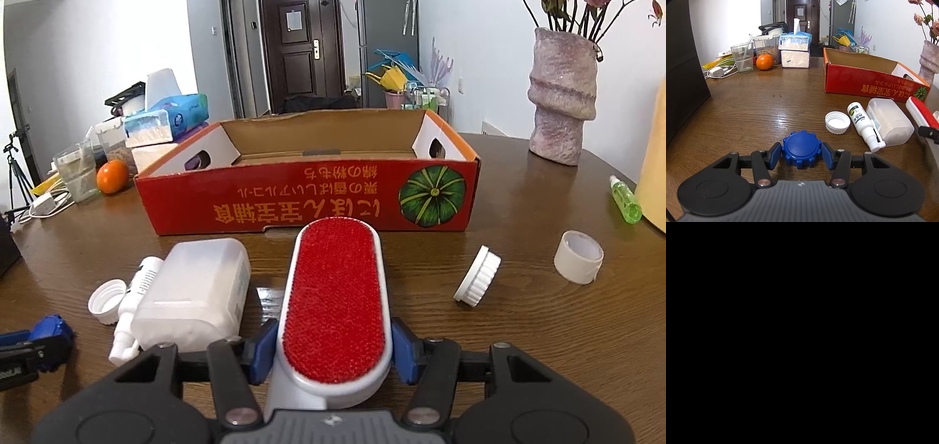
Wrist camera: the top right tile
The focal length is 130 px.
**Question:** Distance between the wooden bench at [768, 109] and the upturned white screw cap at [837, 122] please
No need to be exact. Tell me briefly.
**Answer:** Roughly 135 mm in a straight line.

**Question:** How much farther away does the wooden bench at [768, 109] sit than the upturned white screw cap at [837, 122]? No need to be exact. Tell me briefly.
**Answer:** 48 mm.

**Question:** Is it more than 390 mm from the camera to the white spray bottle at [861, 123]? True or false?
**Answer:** false

